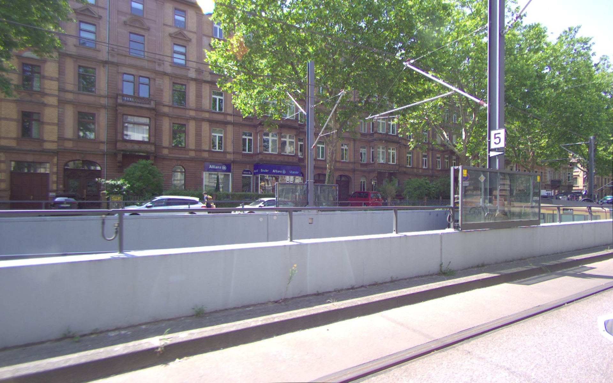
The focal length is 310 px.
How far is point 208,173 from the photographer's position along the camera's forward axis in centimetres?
3148

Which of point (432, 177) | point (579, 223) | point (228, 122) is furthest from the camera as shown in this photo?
point (432, 177)

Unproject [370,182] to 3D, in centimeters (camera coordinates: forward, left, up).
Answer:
(4181, -819, 149)

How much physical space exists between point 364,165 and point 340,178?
3.76m

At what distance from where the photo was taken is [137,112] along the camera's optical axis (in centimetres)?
2646

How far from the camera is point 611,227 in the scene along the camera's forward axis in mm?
10101

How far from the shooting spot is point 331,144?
22.5m

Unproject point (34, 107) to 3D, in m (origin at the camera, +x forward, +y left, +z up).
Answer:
(24.03, 20.98, 6.37)

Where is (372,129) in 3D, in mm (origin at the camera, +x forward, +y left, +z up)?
(40340, -8101, 7995)

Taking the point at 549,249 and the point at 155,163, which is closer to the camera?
the point at 549,249

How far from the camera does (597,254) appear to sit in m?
8.13

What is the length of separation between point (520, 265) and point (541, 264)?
599mm

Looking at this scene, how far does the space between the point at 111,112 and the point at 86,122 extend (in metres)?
6.18

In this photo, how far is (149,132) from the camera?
26958 millimetres

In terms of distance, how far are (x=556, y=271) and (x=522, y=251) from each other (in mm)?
739

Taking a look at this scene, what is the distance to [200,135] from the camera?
1202 inches

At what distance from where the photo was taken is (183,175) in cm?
2984

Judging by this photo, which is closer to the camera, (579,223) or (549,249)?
(549,249)

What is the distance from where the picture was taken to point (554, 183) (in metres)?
67.3

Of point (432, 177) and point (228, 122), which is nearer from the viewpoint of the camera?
point (228, 122)

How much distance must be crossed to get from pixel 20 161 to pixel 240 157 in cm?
1840

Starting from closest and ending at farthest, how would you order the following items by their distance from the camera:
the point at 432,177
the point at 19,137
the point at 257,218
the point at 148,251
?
the point at 148,251 → the point at 257,218 → the point at 19,137 → the point at 432,177

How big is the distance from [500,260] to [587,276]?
4.86ft
